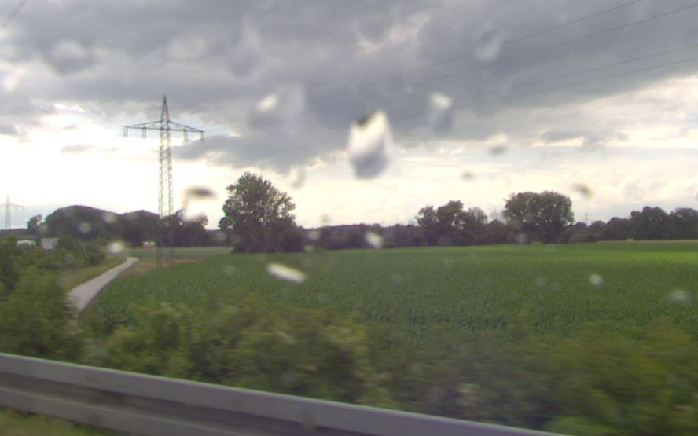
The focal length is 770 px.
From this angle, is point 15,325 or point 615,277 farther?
point 615,277

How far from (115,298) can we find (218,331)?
45594 mm

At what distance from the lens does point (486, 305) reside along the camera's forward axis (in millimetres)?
44609

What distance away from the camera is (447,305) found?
47.0 meters

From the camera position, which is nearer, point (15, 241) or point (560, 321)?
point (15, 241)

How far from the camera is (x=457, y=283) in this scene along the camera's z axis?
6341 cm

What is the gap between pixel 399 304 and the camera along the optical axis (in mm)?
45584

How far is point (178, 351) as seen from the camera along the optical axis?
417 inches

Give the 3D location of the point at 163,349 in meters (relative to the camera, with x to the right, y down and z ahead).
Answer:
(-2.54, 1.75, 10.71)

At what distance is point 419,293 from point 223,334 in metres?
46.3

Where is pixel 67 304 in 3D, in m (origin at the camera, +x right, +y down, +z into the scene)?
(-3.75, 1.11, 10.44)

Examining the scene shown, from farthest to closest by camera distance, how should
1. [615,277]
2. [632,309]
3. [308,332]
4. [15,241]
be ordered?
[615,277]
[632,309]
[15,241]
[308,332]

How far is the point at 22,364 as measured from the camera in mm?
9645

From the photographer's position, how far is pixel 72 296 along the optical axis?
406 inches

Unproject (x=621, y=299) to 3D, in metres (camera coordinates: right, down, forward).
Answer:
(17.26, 4.94, 48.31)

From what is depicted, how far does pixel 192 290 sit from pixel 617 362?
43.3m

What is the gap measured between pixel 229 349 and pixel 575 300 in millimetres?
40498

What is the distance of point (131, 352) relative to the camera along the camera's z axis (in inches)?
421

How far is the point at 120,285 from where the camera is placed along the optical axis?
69994 mm

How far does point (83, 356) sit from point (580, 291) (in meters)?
50.8

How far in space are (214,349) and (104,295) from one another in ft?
163

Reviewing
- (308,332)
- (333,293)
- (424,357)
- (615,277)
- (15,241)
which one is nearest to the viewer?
(308,332)

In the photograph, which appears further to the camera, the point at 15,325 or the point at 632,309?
the point at 632,309
